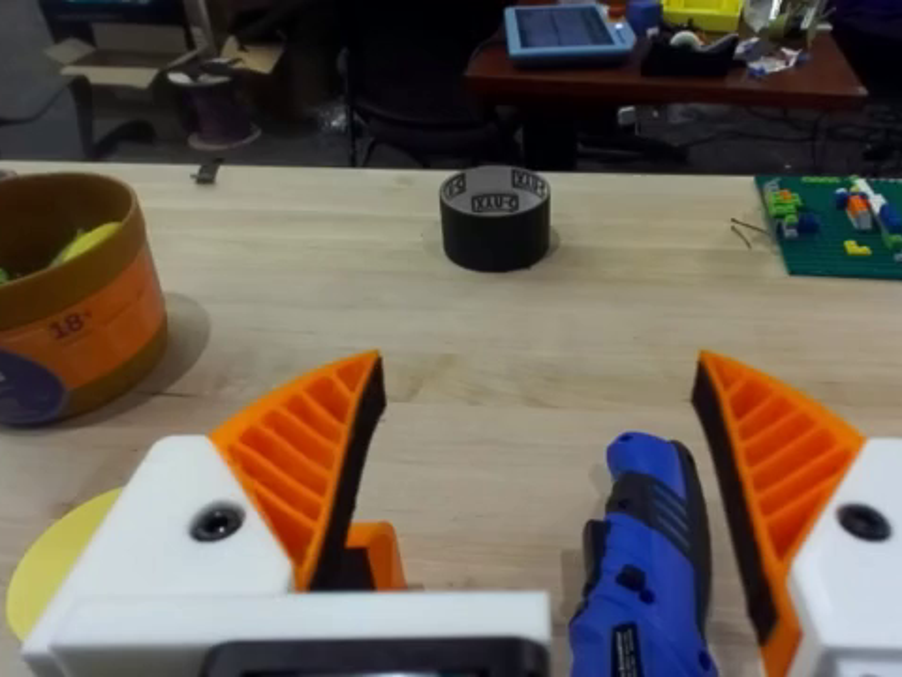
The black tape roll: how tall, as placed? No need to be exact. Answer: ~49 mm.
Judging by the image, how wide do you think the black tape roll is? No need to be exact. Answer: ~79 mm.
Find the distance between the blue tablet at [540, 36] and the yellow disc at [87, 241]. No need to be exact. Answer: ~1042 mm.
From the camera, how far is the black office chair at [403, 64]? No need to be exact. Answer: ~1810 mm.
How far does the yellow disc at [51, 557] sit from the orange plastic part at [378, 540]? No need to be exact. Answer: ~172 mm.
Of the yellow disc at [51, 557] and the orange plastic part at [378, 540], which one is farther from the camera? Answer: The yellow disc.
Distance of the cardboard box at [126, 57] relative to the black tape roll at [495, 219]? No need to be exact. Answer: ~3570 mm.
